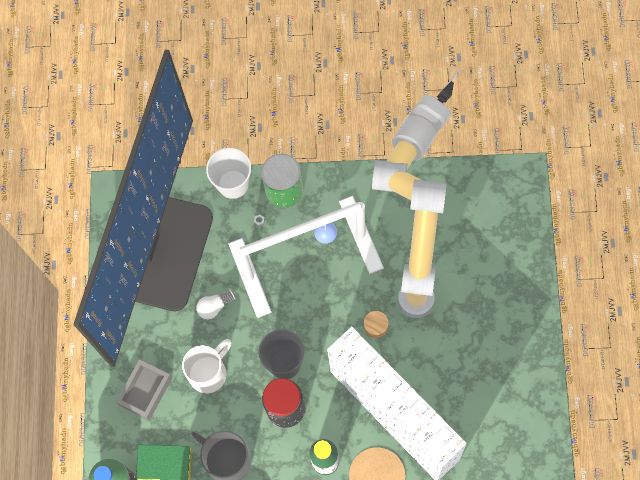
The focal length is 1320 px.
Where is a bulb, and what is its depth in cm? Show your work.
Pixel: (213, 304)
Edges: (197, 312), (233, 295)
Apparent size = √((233 − 197)² + (312 − 295)²) = 40 px
Real size ≈ 7.6 cm
Distance = focal length × real size / apparent size = 1320 × 7.6 / 40 = 250.8 cm
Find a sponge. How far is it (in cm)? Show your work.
Pixel: (163, 462)
Edges: (137, 462), (190, 462)
Apparent size = 190 − 137 = 53 px
Real size ≈ 9.8 cm
Distance = focal length × real size / apparent size = 1320 × 9.8 / 53 = 244.1 cm
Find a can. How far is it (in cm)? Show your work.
Pixel: (282, 180)
Edges: (264, 184), (300, 177)
Apparent size = √((300 − 264)² + (184 − 177)²) = 37 px
Real size ≈ 7.0 cm
Distance = focal length × real size / apparent size = 1320 × 7.0 / 37 = 249.7 cm
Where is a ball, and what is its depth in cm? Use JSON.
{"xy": [326, 233], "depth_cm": 244.2}
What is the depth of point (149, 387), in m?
2.485
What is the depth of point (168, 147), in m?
2.431
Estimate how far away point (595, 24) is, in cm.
365.9
